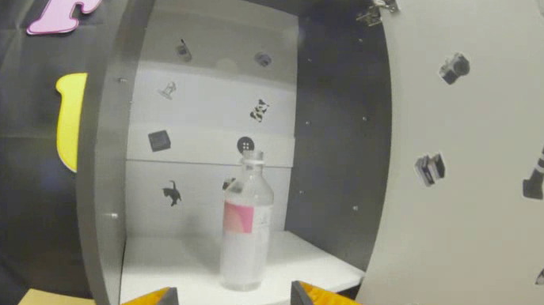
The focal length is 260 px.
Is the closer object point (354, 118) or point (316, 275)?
point (316, 275)

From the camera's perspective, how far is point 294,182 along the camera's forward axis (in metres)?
0.591

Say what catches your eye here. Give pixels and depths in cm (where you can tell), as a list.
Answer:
- cabinet door [490, 150]
- bottle [246, 221]: 29.0 cm
- white cabinet shelf [172, 272]: 31.7 cm

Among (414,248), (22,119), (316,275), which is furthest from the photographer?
(22,119)

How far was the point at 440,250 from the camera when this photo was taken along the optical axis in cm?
25.2

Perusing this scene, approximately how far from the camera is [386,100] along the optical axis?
373 millimetres

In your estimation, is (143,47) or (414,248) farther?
(143,47)

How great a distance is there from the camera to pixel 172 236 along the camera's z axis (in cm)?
46.3

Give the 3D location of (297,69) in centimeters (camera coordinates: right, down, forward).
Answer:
(6.9, -23.8, 61.2)

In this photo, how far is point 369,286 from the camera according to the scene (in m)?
0.341

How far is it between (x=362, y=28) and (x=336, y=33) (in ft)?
0.260

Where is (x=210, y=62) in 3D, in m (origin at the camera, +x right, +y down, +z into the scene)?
(-0.130, -0.230, 0.516)

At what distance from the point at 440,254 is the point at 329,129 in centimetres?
33.5

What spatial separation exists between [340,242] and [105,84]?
45.4 centimetres

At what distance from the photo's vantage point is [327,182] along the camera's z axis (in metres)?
0.491

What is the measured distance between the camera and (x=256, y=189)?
0.302 metres

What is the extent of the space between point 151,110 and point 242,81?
0.217 m

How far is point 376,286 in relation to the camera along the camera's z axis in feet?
1.077
